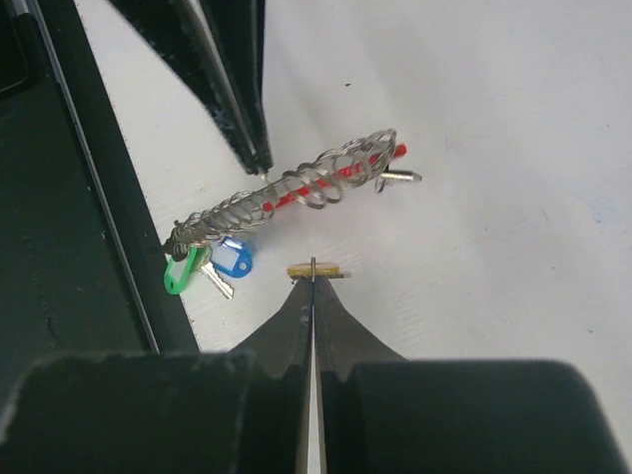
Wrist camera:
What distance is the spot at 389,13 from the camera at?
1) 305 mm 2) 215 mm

1) 305 mm

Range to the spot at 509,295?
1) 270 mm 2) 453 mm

1) 270 mm

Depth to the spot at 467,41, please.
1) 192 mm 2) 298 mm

2) 298 mm

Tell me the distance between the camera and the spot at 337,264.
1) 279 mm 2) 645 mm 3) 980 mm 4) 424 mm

1) 279 mm

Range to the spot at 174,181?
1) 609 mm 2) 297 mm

2) 297 mm

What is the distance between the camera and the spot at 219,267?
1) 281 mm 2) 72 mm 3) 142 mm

1) 281 mm

